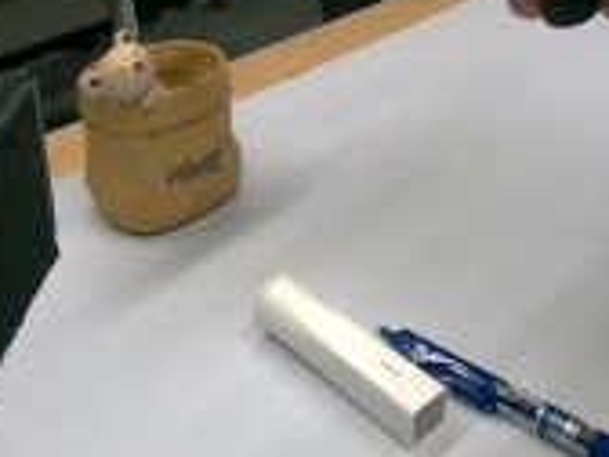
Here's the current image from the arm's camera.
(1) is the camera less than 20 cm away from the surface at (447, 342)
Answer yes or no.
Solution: no
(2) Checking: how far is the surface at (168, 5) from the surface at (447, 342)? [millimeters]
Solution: Somewhere around 2370 mm.
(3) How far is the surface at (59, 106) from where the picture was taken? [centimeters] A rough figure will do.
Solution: The depth is 207 cm.
